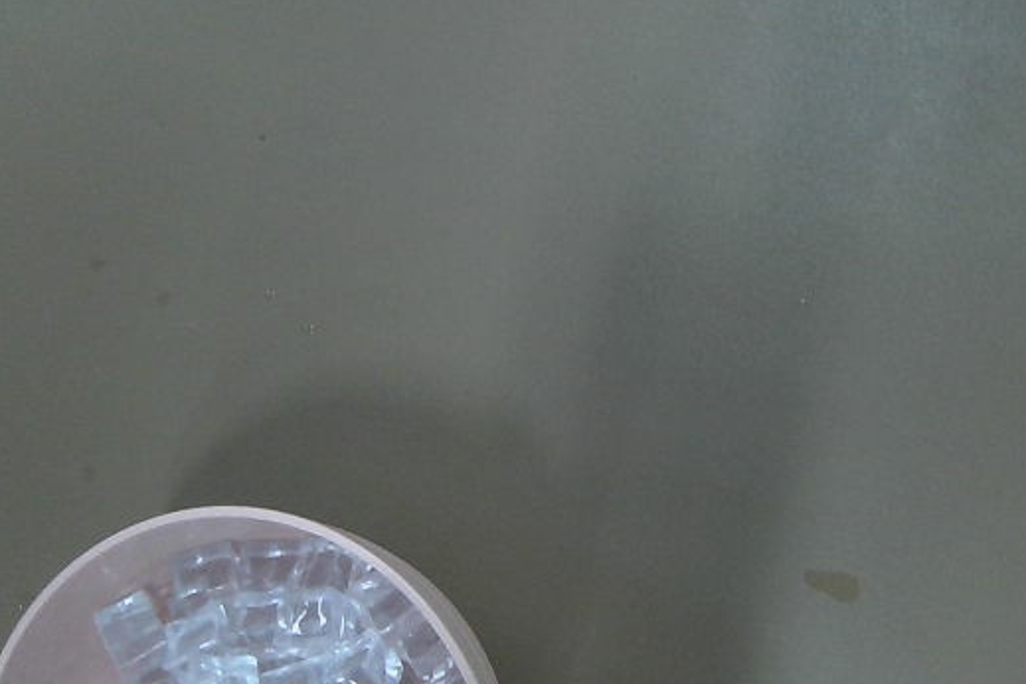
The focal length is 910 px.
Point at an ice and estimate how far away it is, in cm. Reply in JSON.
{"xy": [131, 631], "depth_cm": 35.2}
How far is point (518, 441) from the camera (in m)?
0.397
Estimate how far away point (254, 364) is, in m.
0.422
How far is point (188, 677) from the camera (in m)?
0.344
